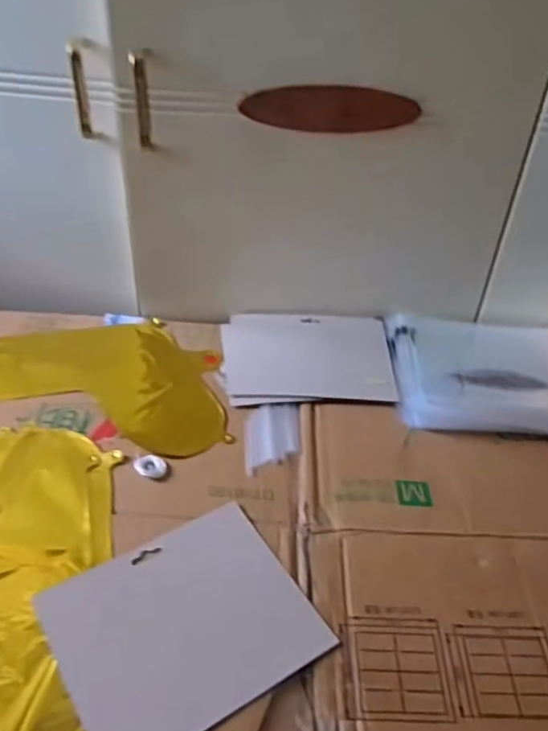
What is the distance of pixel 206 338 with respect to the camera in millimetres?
823

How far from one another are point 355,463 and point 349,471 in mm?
14

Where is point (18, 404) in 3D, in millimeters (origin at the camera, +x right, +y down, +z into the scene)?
(-286, 44, 707)

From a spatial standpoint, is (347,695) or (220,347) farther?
(220,347)

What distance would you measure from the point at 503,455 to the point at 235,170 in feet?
1.46

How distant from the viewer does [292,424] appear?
2.303 ft

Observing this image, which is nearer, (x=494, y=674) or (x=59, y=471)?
(x=494, y=674)

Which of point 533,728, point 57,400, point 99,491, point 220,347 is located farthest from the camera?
point 220,347

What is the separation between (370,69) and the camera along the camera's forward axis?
2.343 feet

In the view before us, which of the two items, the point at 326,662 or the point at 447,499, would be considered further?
the point at 447,499

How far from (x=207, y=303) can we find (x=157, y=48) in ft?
1.01

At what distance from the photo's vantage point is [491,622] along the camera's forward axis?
534mm

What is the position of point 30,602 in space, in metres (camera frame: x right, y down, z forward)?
(-0.200, 0.195, 0.512)

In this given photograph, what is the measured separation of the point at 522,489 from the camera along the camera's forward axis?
2.126 ft

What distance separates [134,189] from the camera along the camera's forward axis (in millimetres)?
752

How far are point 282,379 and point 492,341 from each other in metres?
0.35

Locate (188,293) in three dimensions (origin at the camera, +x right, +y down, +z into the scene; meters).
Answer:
(-0.112, -0.094, 0.831)

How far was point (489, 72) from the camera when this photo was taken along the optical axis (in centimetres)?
69.6

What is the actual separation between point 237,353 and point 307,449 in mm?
183

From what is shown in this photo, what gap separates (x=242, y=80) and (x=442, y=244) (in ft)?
1.05

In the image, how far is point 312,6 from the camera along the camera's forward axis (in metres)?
0.69

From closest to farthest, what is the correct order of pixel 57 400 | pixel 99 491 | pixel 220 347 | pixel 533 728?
pixel 533 728, pixel 99 491, pixel 57 400, pixel 220 347

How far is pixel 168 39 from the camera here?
2.188 ft
